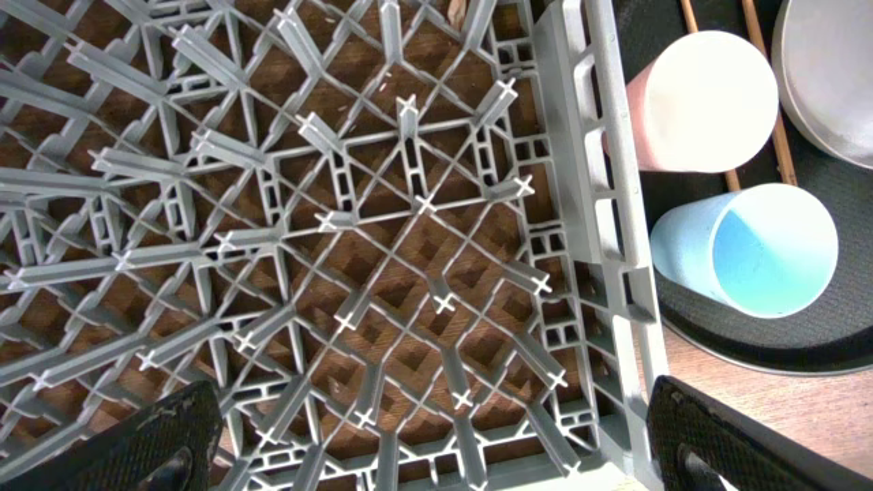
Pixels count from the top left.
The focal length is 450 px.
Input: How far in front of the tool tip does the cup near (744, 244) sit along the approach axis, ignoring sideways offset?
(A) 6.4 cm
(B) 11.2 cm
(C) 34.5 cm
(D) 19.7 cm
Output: D
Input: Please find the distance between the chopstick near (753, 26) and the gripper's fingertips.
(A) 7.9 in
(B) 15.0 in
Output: B
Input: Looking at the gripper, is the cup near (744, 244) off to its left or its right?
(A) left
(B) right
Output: B
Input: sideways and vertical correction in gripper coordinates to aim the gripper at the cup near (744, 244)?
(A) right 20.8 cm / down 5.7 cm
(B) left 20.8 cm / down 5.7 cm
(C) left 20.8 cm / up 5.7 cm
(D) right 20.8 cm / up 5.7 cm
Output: A
